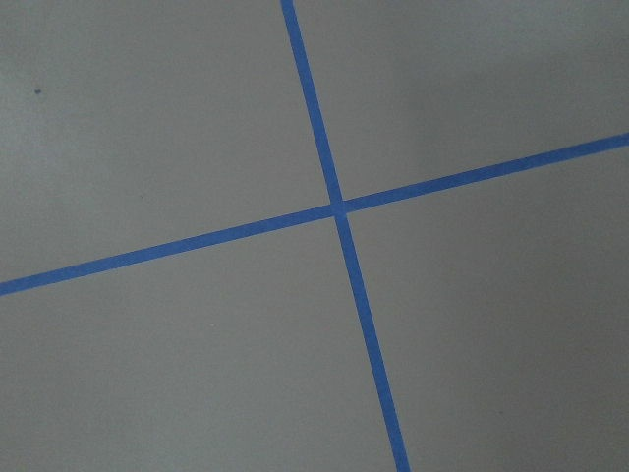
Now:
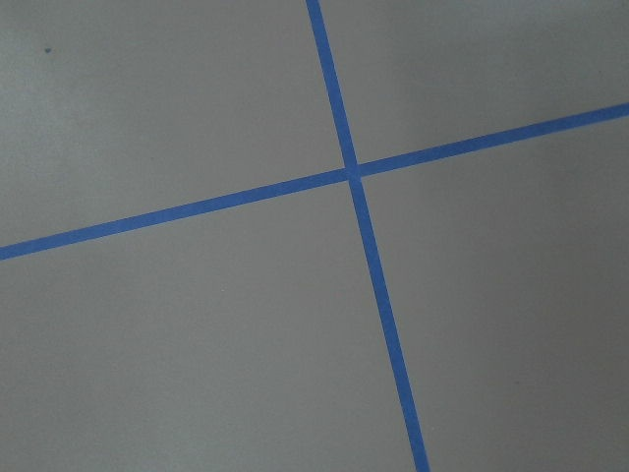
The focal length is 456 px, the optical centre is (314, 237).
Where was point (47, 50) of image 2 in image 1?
[37, 91]
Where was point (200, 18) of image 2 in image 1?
[187, 58]
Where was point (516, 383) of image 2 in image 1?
[500, 413]
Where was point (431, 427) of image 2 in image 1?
[418, 457]
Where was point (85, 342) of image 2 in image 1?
[78, 378]
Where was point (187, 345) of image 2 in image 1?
[177, 380]
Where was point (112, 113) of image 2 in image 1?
[102, 152]
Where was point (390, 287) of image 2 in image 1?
[376, 320]
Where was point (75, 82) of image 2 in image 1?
[65, 122]
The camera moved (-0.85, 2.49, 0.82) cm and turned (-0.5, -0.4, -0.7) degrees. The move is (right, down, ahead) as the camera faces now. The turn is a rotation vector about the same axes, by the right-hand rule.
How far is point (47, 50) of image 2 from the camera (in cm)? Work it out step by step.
In image 1: (37, 91)
Lens distortion: small
With the camera's turn undone = (37, 91) rotated by (0.5, 0.4, 0.7) degrees = (42, 84)
Parallax in y = 84 − 50 = 34 px
Pixels from centre = 84 − 237 = -153 px
Depth = (focal length × move down − pixels from centre × move ahead) ÷ parallax = (456 × 2.49 − (-153) × 0.82) ÷ 34 = (1135.44 − (-125.46)) ÷ 34 = 1260.9 ÷ 34 = 37.1 cm
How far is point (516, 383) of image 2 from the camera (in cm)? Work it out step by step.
In image 1: (500, 413)
Lens distortion: small
With the camera's turn undone = (500, 413) rotated by (0.5, 0.4, 0.7) degrees = (501, 411)
Parallax in y = 411 − 383 = 28 px
Pixels from centre = 411 − 237 = 174 px
Depth = (focal length × move down − pixels from centre × move ahead) ÷ parallax = (456 × 2.49 − 174 × 0.82) ÷ 28 = (1135.44 − 142.68) ÷ 28 = 992.76 ÷ 28 = 35.5 cm
